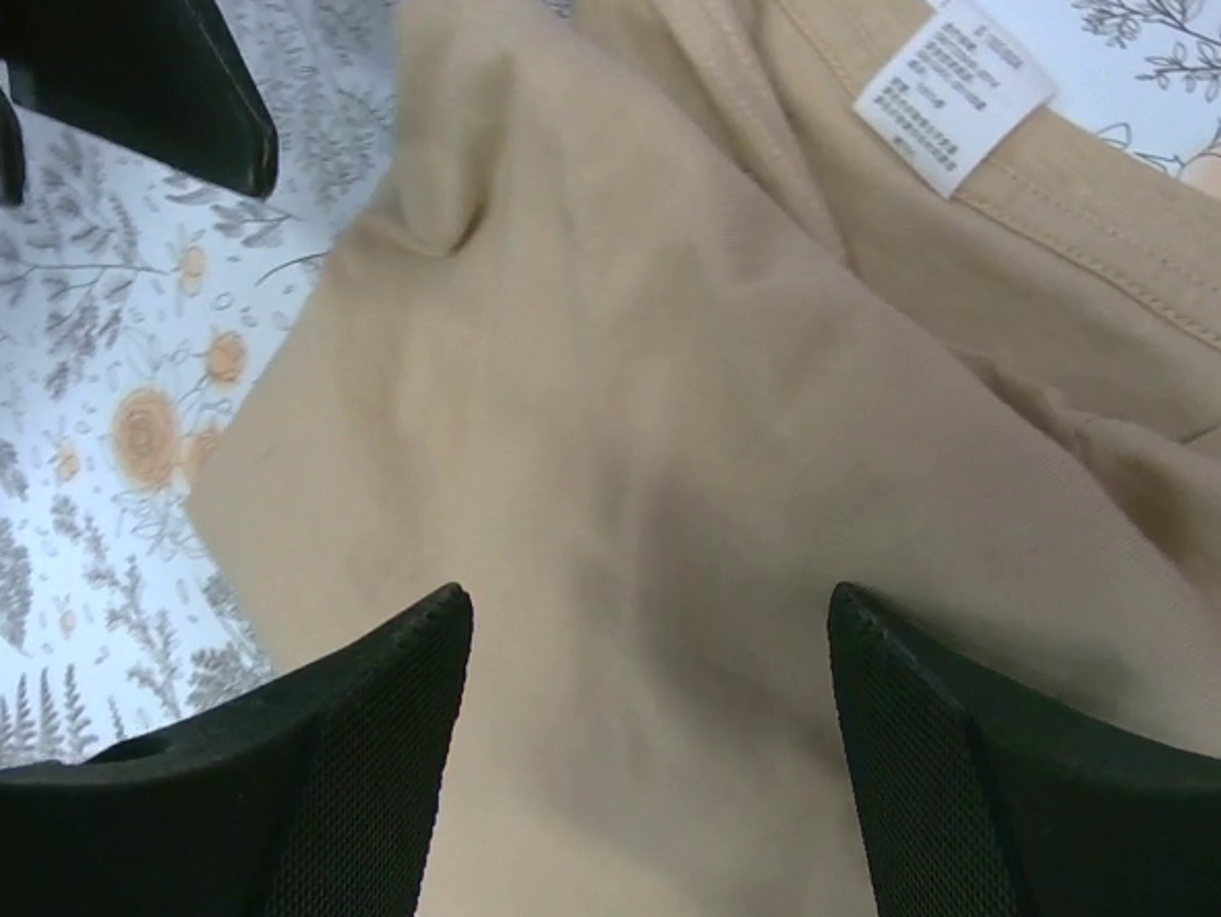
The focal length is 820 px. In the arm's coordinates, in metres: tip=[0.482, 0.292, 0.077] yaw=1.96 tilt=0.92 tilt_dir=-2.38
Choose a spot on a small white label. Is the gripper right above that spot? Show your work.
Small white label: at (965, 83)
Spot straight below the gripper: (687, 587)
Offset right in the picture: about 0.050 m
Offset up in the picture: about 0.108 m
Picture right, in the arm's axes = (cos(yaw), sin(yaw)) = (cos(1.96), sin(1.96)) = (-0.379, 0.925)
Picture up, in the arm's axes = (-sin(yaw), cos(yaw)) = (-0.925, -0.379)
Move = offset right * picture right + offset up * picture up = 0.050 * (-0.379, 0.925) + 0.108 * (-0.925, -0.379) = (-0.119, 0.005) m
Target = tip + move = (0.482, 0.292) + (-0.119, 0.005) = (0.363, 0.297) m
Length of the move = sqrt((-0.119)^2 + 0.005^2) = 0.119 m
Lined up (within 0.02 m)? 0.119 >= 0.02, so no
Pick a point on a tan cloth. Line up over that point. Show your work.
Tan cloth: at (619, 373)
Spot straight below the gripper: (687, 587)
Offset right in the picture: about -0.013 m
Offset up in the picture: about 0.043 m
Picture right, in the arm's axes = (cos(yaw), sin(yaw)) = (cos(1.96), sin(1.96)) = (-0.379, 0.925)
Picture up, in the arm's axes = (-sin(yaw), cos(yaw)) = (-0.925, -0.379)
Move = offset right * picture right + offset up * picture up = -0.013 * (-0.379, 0.925) + 0.043 * (-0.925, -0.379) = (-0.035, -0.028) m
Target = tip + move = (0.482, 0.292) + (-0.035, -0.028) = (0.447, 0.264) m
Length of the move = sqrt((-0.035)^2 + (-0.028)^2) = 0.045 m
Lined up before moving (within 0.02 m)? 0.045 >= 0.02, so no
